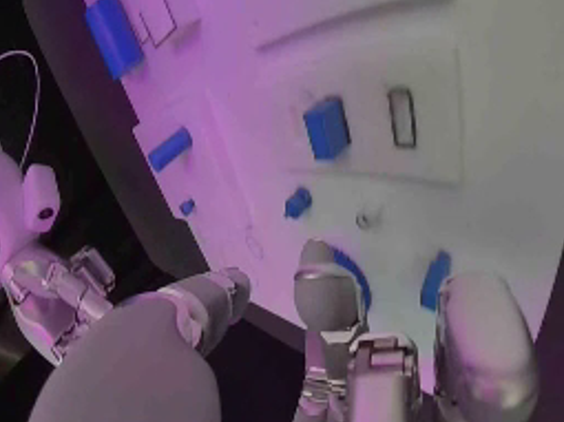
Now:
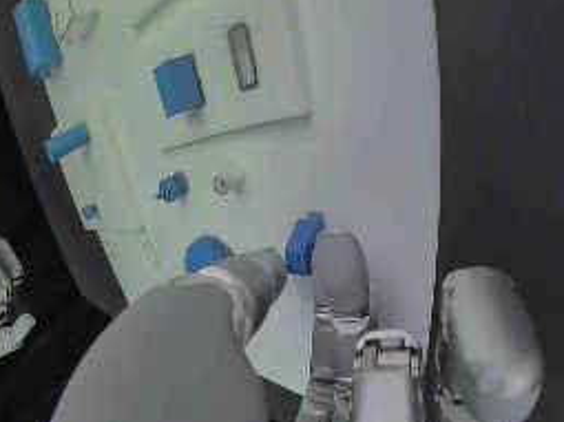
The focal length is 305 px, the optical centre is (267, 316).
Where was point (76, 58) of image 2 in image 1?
[166, 61]
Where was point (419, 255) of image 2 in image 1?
[532, 302]
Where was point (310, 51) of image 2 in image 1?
[471, 129]
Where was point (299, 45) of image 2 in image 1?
[463, 123]
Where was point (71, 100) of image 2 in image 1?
[161, 101]
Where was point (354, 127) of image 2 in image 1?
[499, 199]
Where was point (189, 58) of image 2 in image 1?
[336, 101]
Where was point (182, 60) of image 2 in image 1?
[329, 103]
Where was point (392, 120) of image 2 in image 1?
[533, 202]
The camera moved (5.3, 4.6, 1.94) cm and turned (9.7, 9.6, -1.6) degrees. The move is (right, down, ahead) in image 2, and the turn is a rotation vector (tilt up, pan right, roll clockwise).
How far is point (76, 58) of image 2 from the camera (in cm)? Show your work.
Same point in image 1: (166, 61)
Lens distortion: too large to triangulate
Depth ≈ 19.0 cm
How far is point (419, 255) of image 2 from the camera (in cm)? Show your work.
Same point in image 1: (532, 302)
Lens distortion: too large to triangulate
Depth ≈ 13.6 cm
